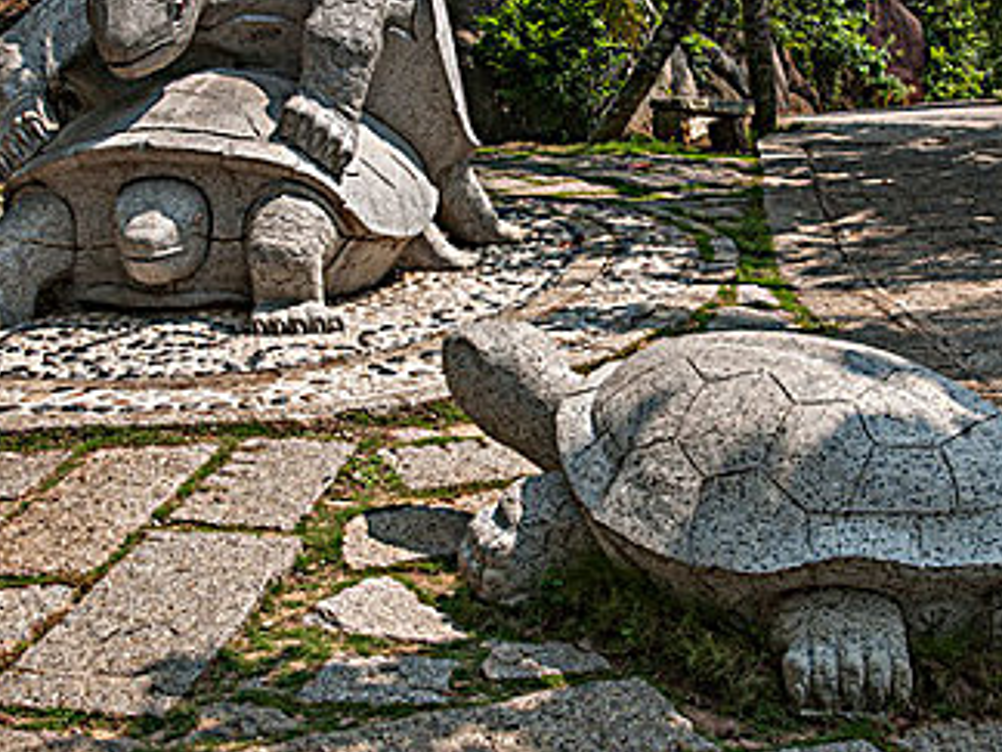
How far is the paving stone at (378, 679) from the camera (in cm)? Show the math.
Endpoints: (304, 684), (450, 683)
Real size ~ 32.9 cm
Apparent size = sqrt((450 - 304)**2 + (684 - 683)**2) = 146 px
Focal length ~ 1160 px
Distance = focal length * real size / apparent size = 1160 * 32.9 / 146 = 261.4 cm
